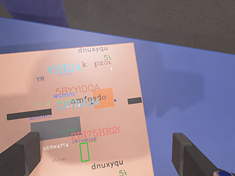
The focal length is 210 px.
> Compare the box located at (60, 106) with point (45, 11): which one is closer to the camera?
the box located at (60, 106)
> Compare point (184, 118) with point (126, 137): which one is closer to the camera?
point (126, 137)
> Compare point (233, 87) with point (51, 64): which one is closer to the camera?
point (51, 64)
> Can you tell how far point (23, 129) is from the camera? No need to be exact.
137 mm
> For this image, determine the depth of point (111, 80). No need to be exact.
149 mm
